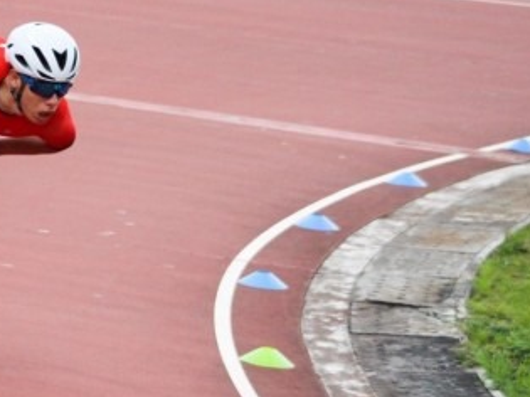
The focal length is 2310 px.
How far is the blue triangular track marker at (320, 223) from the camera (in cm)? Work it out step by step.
Edge pixels: (296, 223), (339, 227)
Actual size parallel to the image plane ≈ 26.3 cm
Size in the image = √((339 − 296)² + (227 − 223)²) = 43 px
Distance = focal length × actual size / size in the image = 2310 × 26.3 / 43 = 1412.9 cm
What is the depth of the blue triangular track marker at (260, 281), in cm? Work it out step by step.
Edge pixels: (238, 281), (288, 285)
Actual size parallel to the image plane ≈ 27.0 cm
Size in the image = √((288 − 238)² + (285 − 281)²) = 50 px
Distance = focal length × actual size / size in the image = 2310 × 27.0 / 50 = 1247.4 cm
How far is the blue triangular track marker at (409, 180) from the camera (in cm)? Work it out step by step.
Edge pixels: (387, 181), (427, 184)
Actual size parallel to the image plane ≈ 27.2 cm
Size in the image = √((427 − 387)² + (184 − 181)²) = 40 px
Distance = focal length × actual size / size in the image = 2310 × 27.2 / 40 = 1570.8 cm
